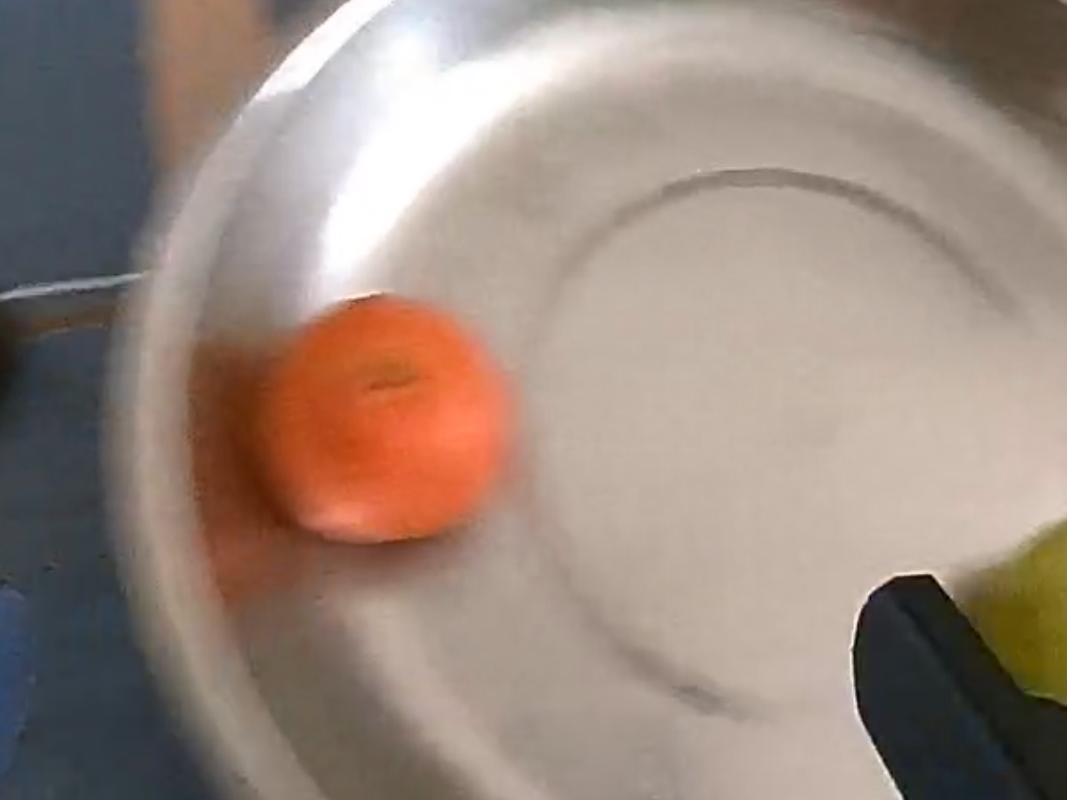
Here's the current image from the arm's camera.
Q1. Quick check: is the orange tangerine narrow enough for fingers that open to 0.02 metres?
A1. nope

Q2. Horizontal position check: is the orange tangerine right or left of the steel plate near (799, 63) in the image?
A2. left

Q3. Answer up or down. In the frame, which way is the steel plate near (799, 63) from the orange tangerine?
A3. up

